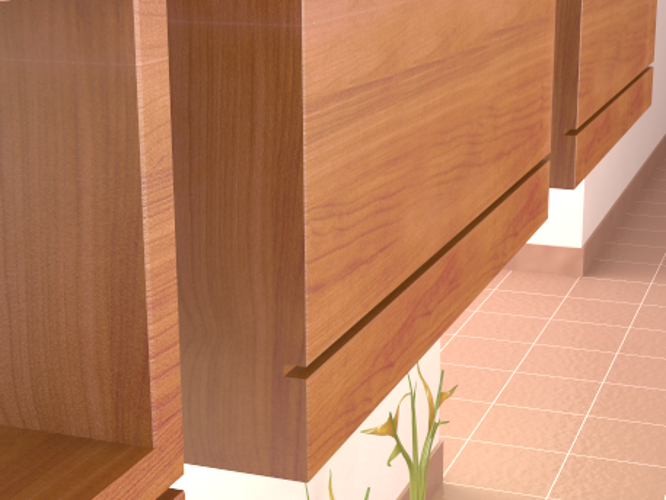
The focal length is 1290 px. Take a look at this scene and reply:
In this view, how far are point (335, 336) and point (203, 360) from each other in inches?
4.2

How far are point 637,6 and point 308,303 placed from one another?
170cm

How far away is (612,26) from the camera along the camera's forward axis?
2205mm

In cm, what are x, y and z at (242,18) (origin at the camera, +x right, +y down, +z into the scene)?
(-6, -17, 92)

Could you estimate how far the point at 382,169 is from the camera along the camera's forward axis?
43.3 inches

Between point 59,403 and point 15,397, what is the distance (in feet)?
0.10

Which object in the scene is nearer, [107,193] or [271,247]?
[107,193]

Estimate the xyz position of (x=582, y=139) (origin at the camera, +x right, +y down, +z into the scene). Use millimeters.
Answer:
(391, -174, 2014)

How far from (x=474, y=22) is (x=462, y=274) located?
0.88ft

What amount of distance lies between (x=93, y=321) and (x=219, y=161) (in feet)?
0.79

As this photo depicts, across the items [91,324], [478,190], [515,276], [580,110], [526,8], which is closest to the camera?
[91,324]

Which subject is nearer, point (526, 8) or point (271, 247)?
point (271, 247)

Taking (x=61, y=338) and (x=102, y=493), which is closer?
(x=102, y=493)

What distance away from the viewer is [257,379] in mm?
993

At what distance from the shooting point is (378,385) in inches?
44.9

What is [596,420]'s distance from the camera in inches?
124

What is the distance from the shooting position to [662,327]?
383 centimetres

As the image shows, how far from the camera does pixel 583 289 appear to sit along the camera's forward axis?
13.8ft

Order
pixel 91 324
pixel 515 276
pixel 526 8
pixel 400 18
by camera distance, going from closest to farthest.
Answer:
1. pixel 91 324
2. pixel 400 18
3. pixel 526 8
4. pixel 515 276

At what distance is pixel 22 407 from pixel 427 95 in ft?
1.83

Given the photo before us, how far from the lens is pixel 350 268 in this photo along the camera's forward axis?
1.05 metres

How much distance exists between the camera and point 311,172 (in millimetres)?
946

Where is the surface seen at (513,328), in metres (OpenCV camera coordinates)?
(0.54, 0.23, 3.83)
